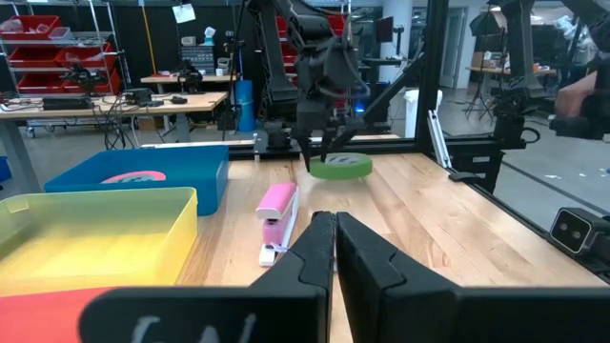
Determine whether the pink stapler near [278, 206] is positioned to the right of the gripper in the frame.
no
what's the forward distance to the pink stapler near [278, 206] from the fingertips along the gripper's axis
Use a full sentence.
Looking down the gripper's axis, the fingertips are behind the pink stapler near [278, 206] by 21.7 cm.
